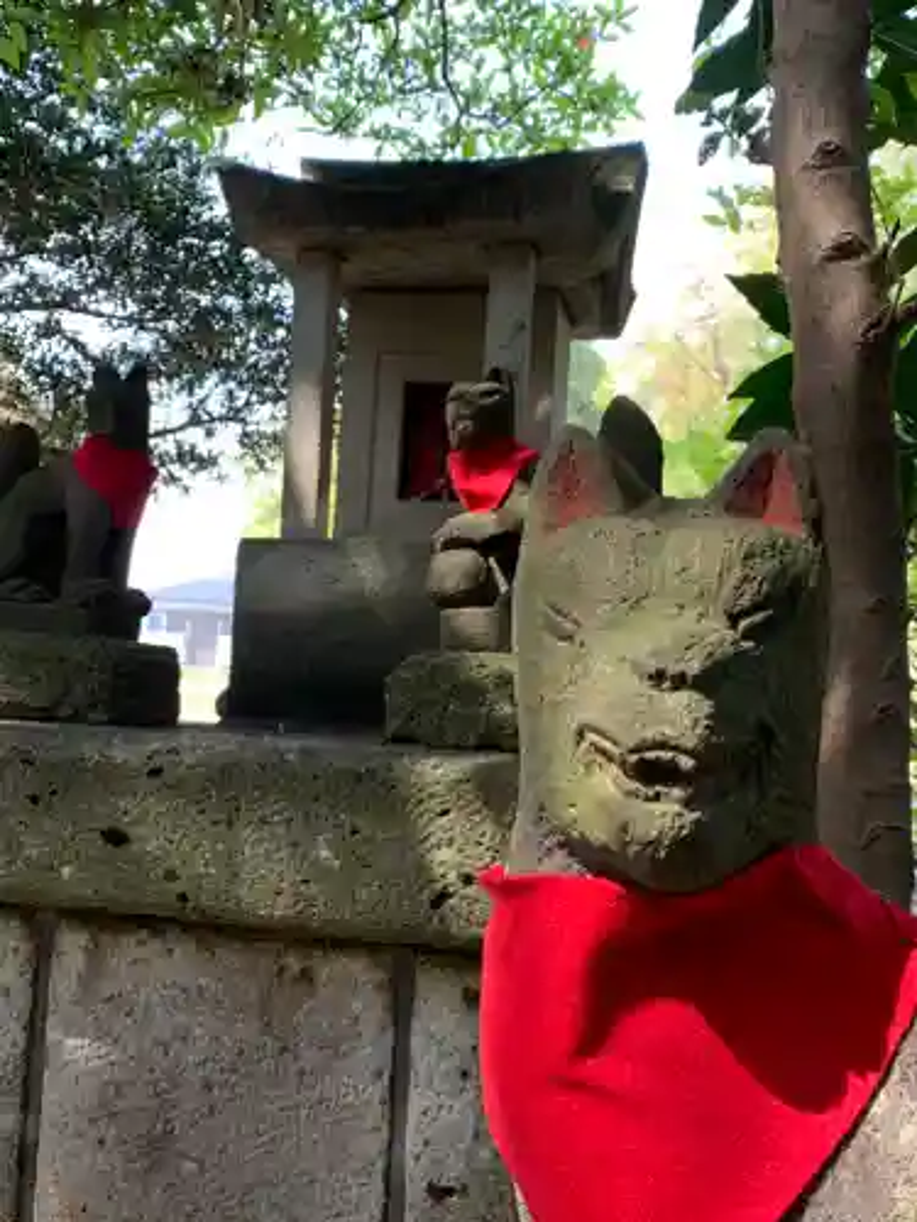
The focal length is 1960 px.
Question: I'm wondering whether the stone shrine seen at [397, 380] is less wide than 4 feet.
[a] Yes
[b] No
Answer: [a]

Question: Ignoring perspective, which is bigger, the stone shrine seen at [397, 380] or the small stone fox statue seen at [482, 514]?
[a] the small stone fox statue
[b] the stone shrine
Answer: [b]

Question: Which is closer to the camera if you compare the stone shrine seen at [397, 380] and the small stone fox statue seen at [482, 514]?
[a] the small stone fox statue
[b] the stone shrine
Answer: [a]

